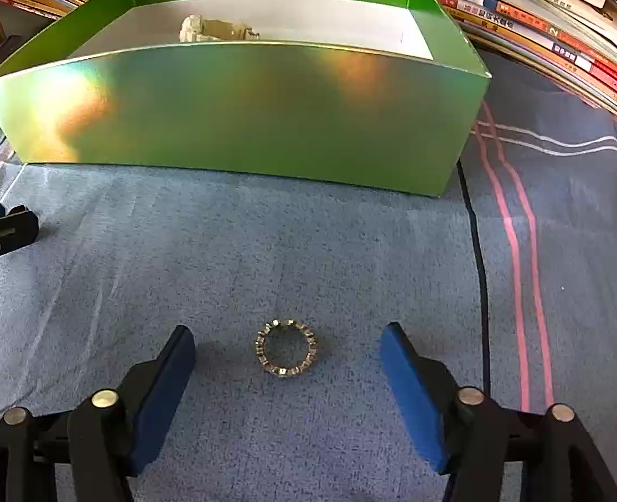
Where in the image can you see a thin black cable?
(482, 281)

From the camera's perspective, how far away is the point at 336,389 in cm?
11.6

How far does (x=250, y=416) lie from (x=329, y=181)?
11.4cm

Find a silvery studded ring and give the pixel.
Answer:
(286, 348)

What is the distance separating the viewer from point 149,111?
0.446 feet

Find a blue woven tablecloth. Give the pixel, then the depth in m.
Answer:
[206, 242], 0.147 m

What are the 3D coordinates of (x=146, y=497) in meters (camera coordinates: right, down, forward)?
(-0.056, 0.089, 0.088)

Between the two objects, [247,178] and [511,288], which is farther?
[247,178]

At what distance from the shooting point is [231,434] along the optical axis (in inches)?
4.13

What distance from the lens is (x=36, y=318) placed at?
0.395 ft

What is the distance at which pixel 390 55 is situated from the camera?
105 millimetres

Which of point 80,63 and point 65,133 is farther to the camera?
point 65,133

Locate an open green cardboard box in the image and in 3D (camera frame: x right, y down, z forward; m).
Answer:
(238, 114), at (-0.029, -0.058, 0.136)

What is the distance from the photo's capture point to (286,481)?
9.7 centimetres

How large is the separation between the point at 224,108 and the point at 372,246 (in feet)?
0.29

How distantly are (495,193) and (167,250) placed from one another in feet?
0.57

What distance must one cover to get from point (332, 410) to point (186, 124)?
0.14 metres

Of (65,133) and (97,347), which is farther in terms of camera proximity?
(65,133)

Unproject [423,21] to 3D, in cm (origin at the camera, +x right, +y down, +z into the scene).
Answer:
(8.5, -16.4, 19.6)

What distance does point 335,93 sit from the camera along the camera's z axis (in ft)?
0.40

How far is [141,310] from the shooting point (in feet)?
0.42
